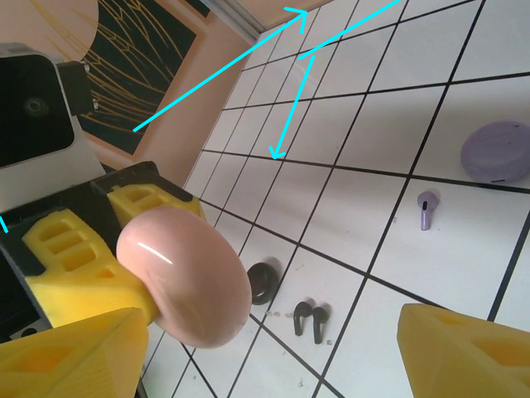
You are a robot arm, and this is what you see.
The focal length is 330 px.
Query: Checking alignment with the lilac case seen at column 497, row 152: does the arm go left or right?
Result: right
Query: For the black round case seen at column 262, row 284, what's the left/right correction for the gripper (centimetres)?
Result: 0.5 centimetres to the left
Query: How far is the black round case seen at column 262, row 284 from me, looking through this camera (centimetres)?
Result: 36.9 centimetres
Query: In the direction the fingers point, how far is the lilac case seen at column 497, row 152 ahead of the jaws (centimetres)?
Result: 16.0 centimetres
